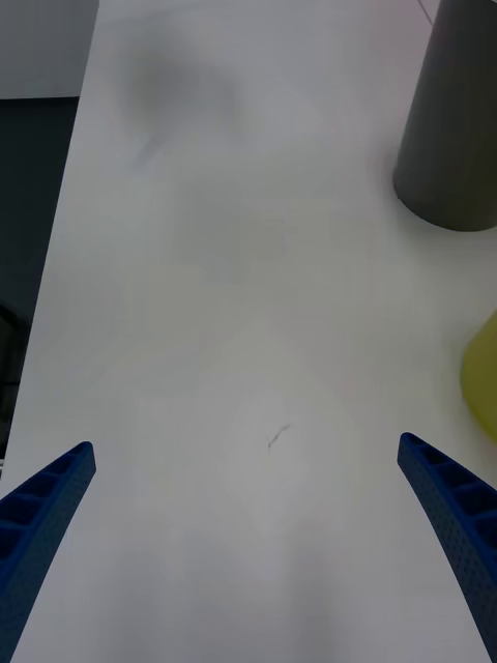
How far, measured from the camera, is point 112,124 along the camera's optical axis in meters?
0.56

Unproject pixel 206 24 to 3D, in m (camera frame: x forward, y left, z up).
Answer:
(0.692, 0.065, 0.535)

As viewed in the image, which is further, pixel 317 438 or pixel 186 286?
pixel 186 286

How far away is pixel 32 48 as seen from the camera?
5.078 feet

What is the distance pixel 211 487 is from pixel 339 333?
0.20 meters

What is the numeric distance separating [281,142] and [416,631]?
552 millimetres

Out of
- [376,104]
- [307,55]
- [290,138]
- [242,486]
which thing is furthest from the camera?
[307,55]

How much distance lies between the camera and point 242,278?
44.4 centimetres

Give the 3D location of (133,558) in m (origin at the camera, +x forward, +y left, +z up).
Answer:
(0.313, 0.086, -0.174)

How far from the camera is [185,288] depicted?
436 millimetres

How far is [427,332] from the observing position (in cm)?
42.1

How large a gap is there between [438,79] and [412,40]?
395mm

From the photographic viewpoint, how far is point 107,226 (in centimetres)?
47.5

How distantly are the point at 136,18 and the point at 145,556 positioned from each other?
0.82 metres

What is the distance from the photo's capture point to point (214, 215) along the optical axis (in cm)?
48.7

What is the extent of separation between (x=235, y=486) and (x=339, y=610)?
0.12m

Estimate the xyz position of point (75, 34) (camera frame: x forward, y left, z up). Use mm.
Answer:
(1497, 629, 1117)

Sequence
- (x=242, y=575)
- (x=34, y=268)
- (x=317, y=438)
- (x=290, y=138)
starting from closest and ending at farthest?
1. (x=242, y=575)
2. (x=317, y=438)
3. (x=290, y=138)
4. (x=34, y=268)

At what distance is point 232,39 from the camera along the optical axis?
2.202 ft

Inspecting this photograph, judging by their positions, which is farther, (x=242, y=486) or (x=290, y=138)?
(x=290, y=138)

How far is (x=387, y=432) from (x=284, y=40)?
0.66 meters

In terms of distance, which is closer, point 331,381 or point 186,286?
point 331,381

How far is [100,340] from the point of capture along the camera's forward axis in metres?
0.40
